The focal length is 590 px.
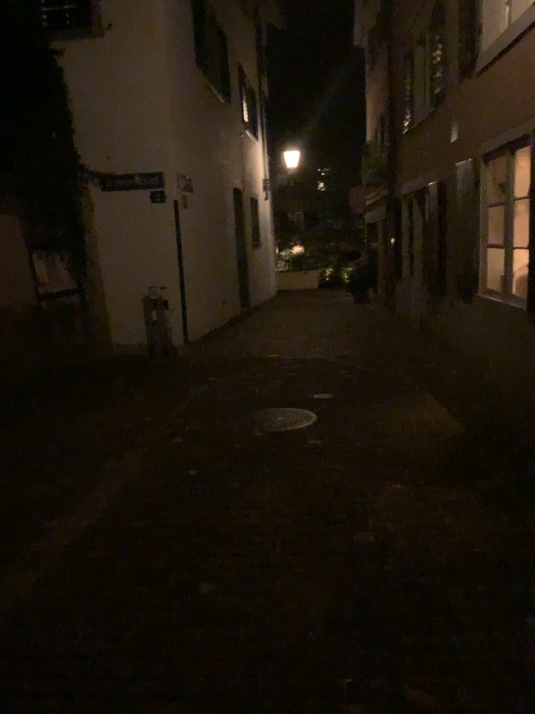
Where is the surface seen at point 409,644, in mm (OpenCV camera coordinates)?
(538, 1107, 2232)

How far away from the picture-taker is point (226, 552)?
303 centimetres

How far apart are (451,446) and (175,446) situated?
2077 millimetres

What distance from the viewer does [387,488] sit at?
3.62 meters

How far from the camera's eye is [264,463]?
4.21m

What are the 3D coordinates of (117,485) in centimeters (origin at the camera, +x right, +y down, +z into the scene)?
(-100, 91, 396)

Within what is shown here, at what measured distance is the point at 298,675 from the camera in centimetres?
212

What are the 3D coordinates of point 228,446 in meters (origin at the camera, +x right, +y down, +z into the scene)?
(-0.29, 0.75, 4.60)

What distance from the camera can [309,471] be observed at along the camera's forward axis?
4.00 meters

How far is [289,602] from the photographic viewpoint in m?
2.56

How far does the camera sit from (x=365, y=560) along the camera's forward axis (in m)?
2.85

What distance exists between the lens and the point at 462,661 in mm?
2119

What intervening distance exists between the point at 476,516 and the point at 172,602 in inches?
64.6

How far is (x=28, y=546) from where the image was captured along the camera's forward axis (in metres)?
3.24
